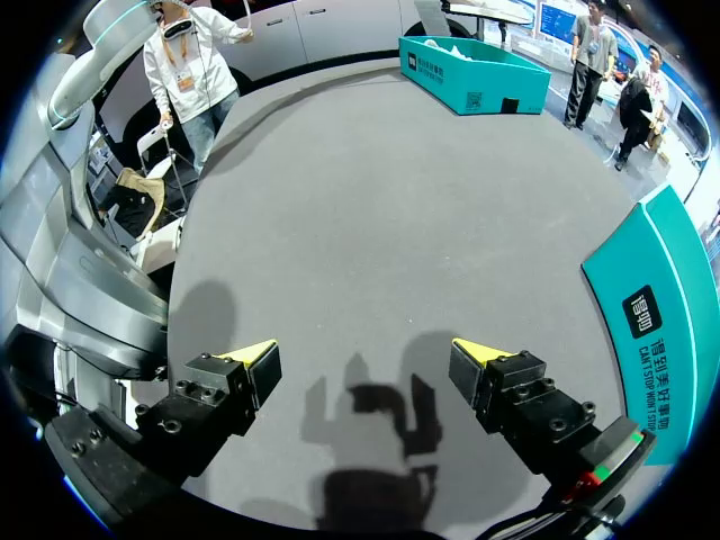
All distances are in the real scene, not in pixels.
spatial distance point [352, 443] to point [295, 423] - 63 millimeters
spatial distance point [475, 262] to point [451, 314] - 72 millimeters
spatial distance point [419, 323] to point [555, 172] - 392 millimeters
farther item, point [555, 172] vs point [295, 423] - point [555, 172]
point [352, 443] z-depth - 184 millimeters
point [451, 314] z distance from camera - 239 millimeters
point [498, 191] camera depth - 313 millimeters
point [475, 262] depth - 264 millimeters
